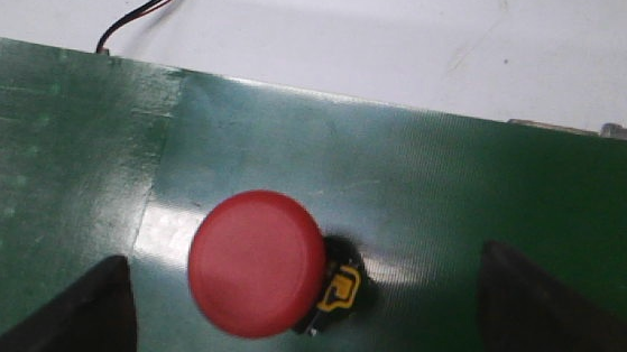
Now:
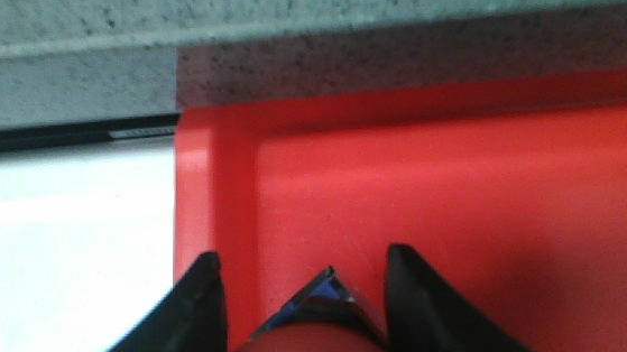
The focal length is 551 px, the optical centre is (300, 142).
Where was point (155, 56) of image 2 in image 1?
out of view
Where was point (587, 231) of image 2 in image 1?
out of view
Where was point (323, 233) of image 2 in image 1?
out of view
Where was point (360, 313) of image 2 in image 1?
on the gripper
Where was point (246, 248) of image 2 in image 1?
out of view
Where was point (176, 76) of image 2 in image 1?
out of view
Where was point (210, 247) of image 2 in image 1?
out of view
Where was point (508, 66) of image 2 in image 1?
out of view
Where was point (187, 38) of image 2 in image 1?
out of view
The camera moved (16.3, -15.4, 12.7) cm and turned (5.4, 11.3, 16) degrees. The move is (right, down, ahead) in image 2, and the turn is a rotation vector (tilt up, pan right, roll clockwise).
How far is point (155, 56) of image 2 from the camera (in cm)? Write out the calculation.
In image 1: out of view, so can't triangulate
Depth ≈ 13.4 cm
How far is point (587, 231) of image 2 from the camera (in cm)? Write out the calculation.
In image 1: out of view, so can't triangulate
Depth ≈ 19.6 cm
